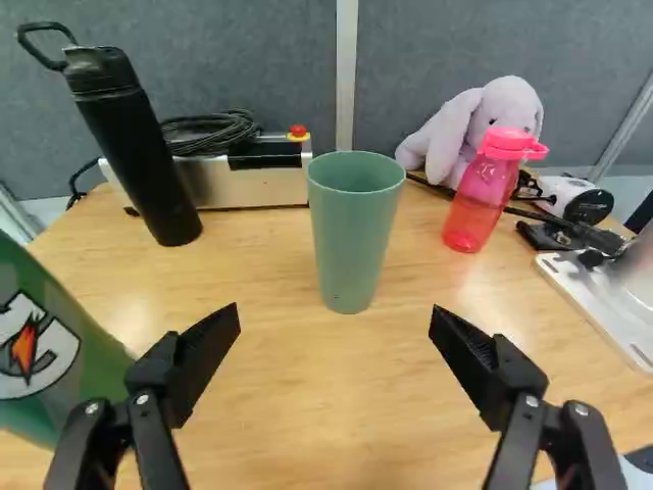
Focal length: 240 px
**Question:** For my lab report, what is the width of the green cup at pixel <352, 236>? In cm, please. Digits only.
**Answer:** 7.4

**Question:** Now determine: the matte black cylindrical bottle at pixel <139, 153> or the wood-grain worktop at pixel <306, 407>, which is farther from the camera?
**Answer:** matte black cylindrical bottle

**Question:** Depth to the rounded green bottle at pixel <60, 351>, please. In cm, please. Digits only.
**Answer:** 13.4

**Question:** Report the longest visible dimension of the green cup at pixel <352, 236>. In cm, please. Digits only.
**Answer:** 17.6

